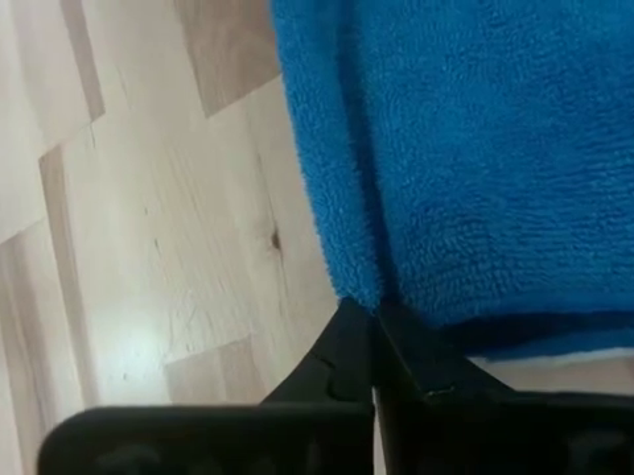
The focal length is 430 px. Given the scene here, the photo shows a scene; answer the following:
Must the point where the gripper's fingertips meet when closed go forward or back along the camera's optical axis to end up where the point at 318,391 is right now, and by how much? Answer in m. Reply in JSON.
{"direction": "back", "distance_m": 0.047}

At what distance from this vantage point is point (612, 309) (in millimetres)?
93

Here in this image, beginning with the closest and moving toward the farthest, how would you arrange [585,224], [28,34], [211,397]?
[585,224] → [211,397] → [28,34]

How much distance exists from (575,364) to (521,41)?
0.078 metres

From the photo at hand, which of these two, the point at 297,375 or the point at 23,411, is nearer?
the point at 297,375

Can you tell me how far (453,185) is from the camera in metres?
0.106

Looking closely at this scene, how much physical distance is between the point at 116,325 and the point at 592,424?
0.159 m

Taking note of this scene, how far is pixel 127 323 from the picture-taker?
158mm

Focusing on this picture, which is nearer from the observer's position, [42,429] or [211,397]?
[211,397]

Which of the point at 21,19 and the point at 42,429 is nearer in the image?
the point at 42,429

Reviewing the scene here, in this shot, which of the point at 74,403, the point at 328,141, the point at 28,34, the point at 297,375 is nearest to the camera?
the point at 297,375

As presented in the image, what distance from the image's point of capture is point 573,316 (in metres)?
0.096

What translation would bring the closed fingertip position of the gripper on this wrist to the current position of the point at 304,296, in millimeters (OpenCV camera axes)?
(-15, -1, 20)

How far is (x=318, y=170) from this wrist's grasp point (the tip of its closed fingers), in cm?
4.0

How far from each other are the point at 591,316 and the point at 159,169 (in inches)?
5.49

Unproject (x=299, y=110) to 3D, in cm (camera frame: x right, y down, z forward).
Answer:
(-0.5, -3.6, 12.1)

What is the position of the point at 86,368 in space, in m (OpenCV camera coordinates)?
(-0.089, 0.051, 0.166)

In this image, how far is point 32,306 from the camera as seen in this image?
0.594 feet

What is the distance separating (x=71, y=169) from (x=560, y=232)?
0.176 metres

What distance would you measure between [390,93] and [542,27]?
0.038m

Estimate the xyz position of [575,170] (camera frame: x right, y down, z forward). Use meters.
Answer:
(0.059, -0.015, 0.098)

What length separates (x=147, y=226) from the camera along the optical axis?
157 millimetres

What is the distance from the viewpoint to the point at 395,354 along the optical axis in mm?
75

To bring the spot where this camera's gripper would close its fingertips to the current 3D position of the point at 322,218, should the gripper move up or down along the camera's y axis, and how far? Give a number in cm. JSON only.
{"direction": "up", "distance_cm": 2.4}

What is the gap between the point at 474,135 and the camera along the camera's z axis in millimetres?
106

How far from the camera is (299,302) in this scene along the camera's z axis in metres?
0.130

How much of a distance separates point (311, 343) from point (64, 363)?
110mm
